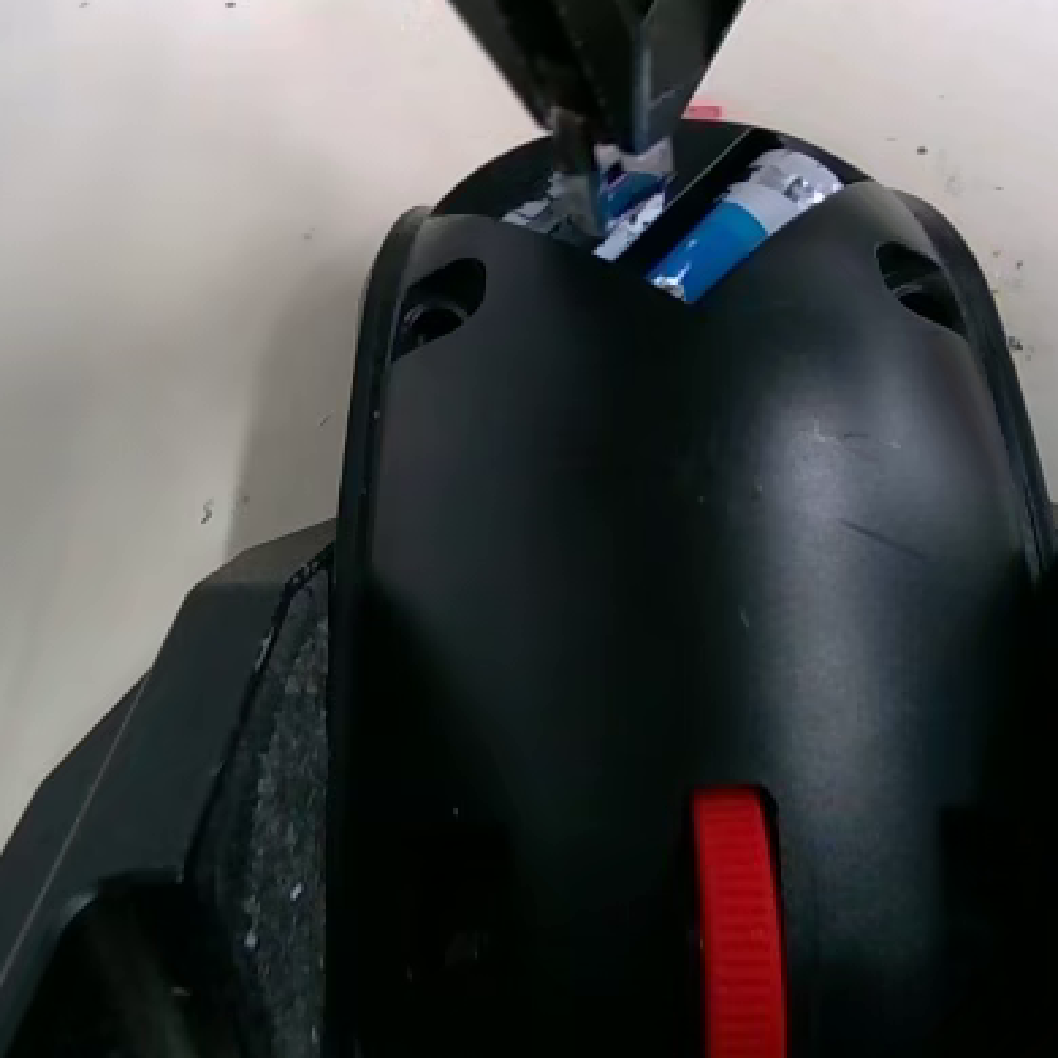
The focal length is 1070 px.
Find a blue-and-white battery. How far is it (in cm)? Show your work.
Position in the image: (782, 185)
Endpoints: (654, 284), (815, 160)
Apparent size = sqrt((815 - 654)^2 + (284 - 160)^2) = 203 px
True size ≈ 1.9 cm
Depth = focal length * true size / apparent size = 1070 * 1.9 / 203 = 10.0 cm
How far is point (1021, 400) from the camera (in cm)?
9.6
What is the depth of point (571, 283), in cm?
9.8
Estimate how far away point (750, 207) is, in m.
0.107
